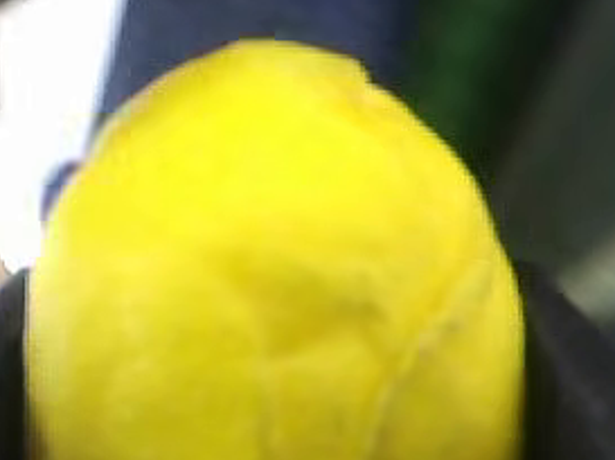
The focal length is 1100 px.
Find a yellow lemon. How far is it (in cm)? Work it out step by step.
Location: (271, 352)
Opposite edges: (28, 365), (521, 365)
Size in the image = 521 - 28 = 493 px
Actual size ≈ 4.4 cm
Depth = focal length × actual size / size in the image = 1100 × 4.4 / 493 = 9.8 cm
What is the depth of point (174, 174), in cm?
9.6
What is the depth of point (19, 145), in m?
0.501
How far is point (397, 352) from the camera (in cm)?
9.2
